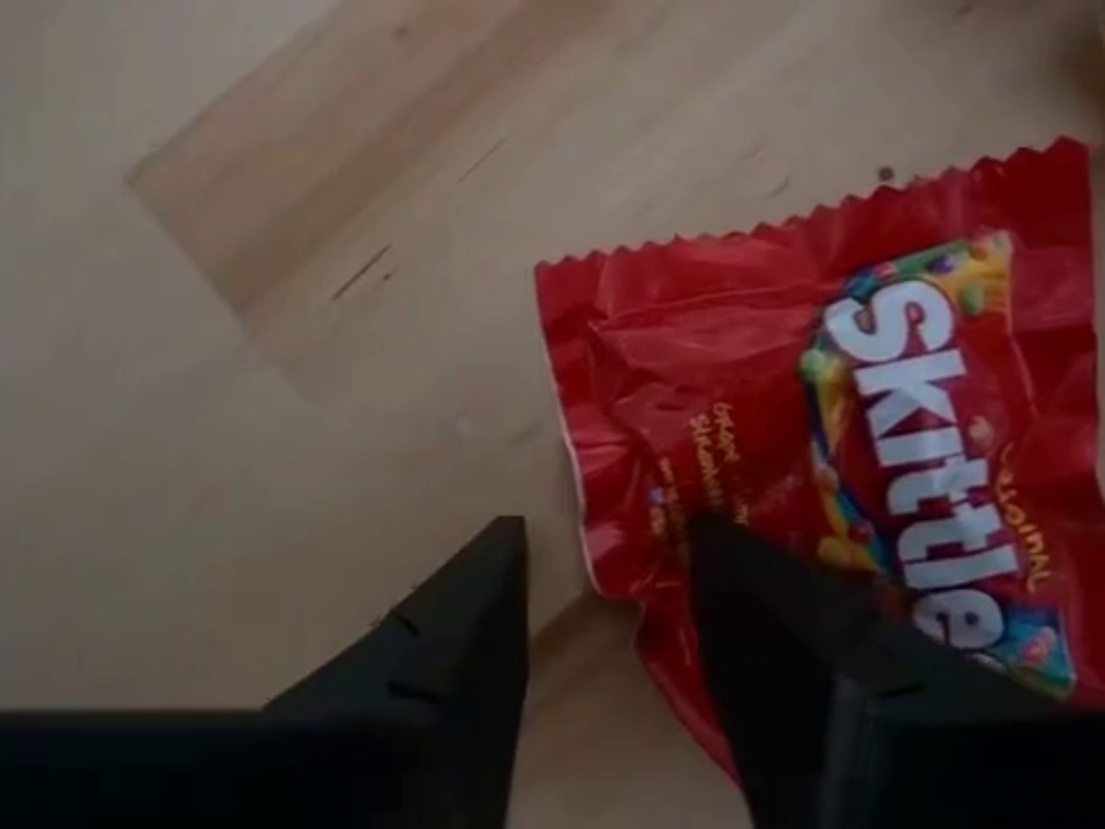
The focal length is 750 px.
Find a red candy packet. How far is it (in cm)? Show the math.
Location: (827, 367)
Opposite edges: (580, 501), (1097, 422)
Span in pixels = √((1097 - 580)² + (501 - 422)²) = 523 px
Real span ≈ 7.2 cm
Depth = focal length × real span / span in pixels = 750 × 7.2 / 523 = 10.3 cm
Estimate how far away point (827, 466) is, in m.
0.100
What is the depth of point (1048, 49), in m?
0.112
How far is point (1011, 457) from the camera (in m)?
0.100
